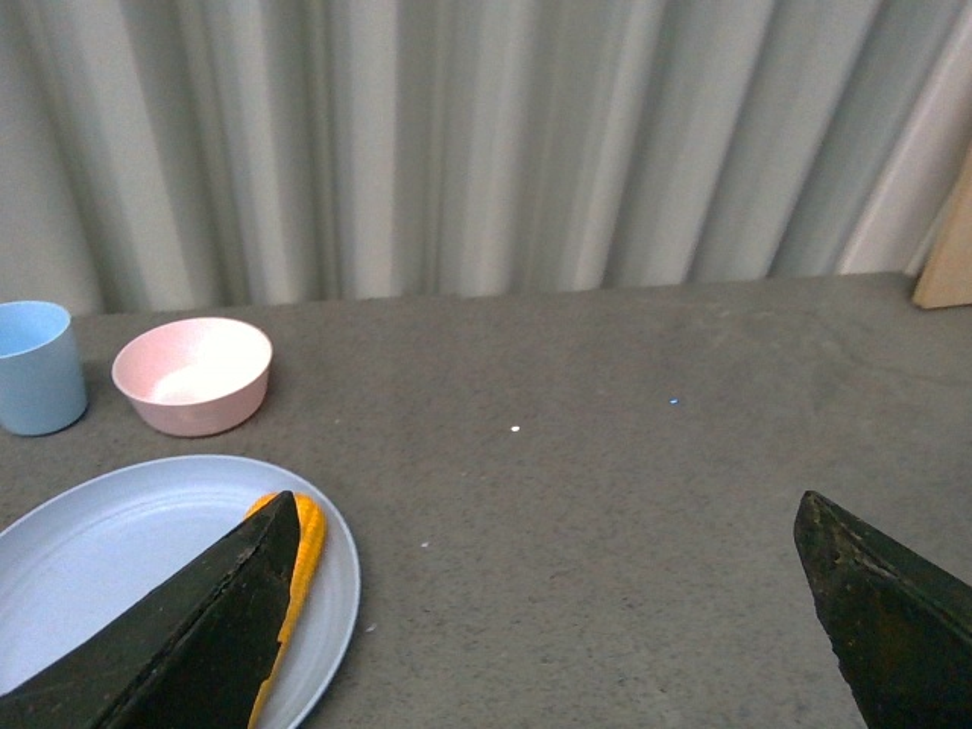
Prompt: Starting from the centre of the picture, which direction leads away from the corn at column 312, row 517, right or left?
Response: right

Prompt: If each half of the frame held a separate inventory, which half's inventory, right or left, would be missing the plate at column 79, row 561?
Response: right

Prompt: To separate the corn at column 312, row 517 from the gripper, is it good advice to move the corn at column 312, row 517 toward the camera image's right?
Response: no

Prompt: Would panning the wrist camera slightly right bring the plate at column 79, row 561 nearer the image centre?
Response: no

